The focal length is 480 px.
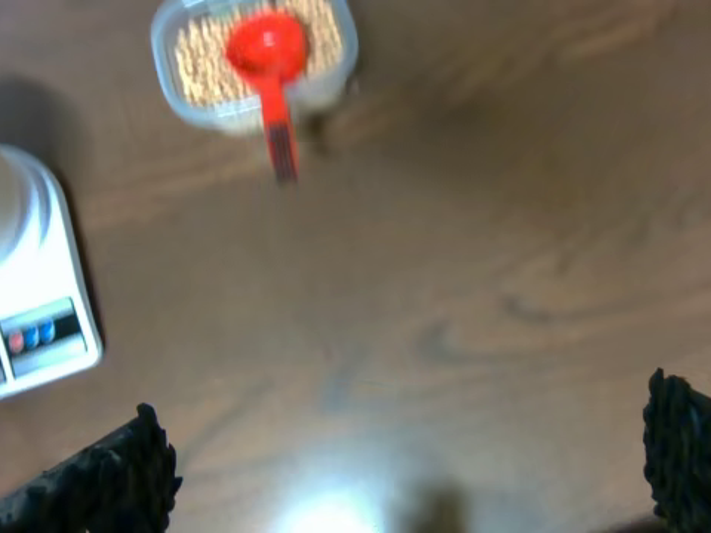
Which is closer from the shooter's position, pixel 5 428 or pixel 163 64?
pixel 163 64

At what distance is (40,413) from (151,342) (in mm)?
112

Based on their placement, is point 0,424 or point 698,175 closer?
point 698,175

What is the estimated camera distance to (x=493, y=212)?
1.349 ft

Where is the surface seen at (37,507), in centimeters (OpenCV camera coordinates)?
(-4.4, 3.3, 6.9)

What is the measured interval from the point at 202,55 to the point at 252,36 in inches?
1.84

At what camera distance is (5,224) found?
1.282 ft

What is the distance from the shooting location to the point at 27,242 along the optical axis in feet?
1.373

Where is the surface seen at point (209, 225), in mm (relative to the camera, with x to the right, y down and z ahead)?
(-130, -37, 441)

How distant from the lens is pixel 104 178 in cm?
46.1

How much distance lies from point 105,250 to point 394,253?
0.856 feet

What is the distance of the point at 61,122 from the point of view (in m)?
0.477

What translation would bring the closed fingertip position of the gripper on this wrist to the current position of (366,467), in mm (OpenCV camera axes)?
(3, 128, 294)

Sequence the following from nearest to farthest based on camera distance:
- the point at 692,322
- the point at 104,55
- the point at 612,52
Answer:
the point at 692,322 → the point at 612,52 → the point at 104,55

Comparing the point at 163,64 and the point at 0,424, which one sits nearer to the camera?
the point at 163,64

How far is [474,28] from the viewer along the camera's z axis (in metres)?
0.445

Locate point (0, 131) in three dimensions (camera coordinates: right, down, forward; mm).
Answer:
(-340, -131, 484)

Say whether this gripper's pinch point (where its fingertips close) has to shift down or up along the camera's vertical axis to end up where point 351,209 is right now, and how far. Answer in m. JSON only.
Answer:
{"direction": "up", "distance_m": 0.085}

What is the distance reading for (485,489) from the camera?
375 mm

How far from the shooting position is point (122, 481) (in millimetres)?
86

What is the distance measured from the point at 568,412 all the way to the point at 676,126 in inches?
10.63

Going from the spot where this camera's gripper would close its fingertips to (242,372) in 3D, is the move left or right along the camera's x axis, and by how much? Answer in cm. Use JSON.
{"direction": "left", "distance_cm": 10.1}

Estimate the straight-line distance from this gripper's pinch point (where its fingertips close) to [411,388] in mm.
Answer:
310

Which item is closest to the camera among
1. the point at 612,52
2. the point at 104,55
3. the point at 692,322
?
the point at 692,322

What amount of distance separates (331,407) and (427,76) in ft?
1.015

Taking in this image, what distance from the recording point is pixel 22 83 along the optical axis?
0.490 meters

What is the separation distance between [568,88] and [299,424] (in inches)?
14.93
